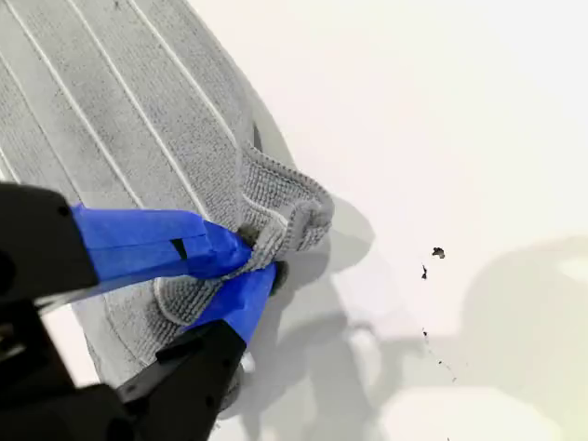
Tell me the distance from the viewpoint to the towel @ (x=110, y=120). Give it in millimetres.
around 173 millimetres
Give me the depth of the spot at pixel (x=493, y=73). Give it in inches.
around 4.6 inches
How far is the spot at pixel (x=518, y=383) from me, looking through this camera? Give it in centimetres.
around 12.7 centimetres
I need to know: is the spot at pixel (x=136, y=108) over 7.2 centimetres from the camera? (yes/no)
yes
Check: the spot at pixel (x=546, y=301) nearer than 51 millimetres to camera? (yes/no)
no
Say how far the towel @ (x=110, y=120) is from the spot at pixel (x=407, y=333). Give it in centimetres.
around 14.1 centimetres
